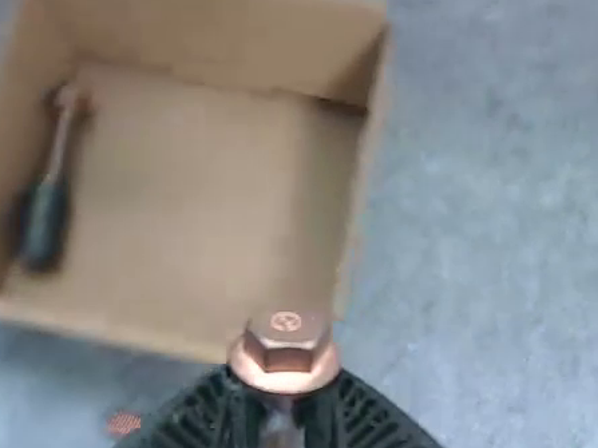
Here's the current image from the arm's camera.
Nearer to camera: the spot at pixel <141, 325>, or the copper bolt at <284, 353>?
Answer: The copper bolt at <284, 353>.
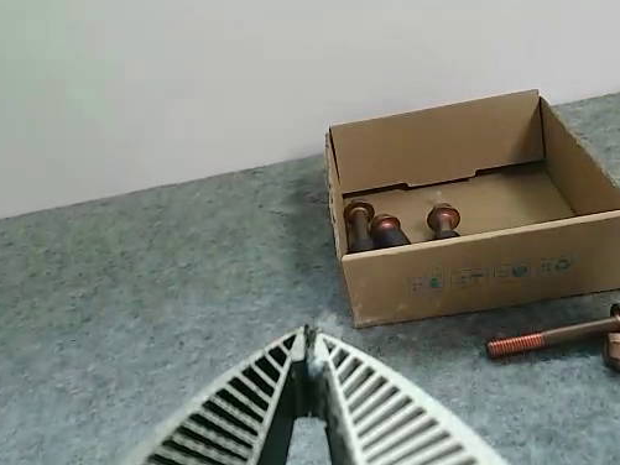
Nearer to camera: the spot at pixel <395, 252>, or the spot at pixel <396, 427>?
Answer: The spot at pixel <396, 427>.
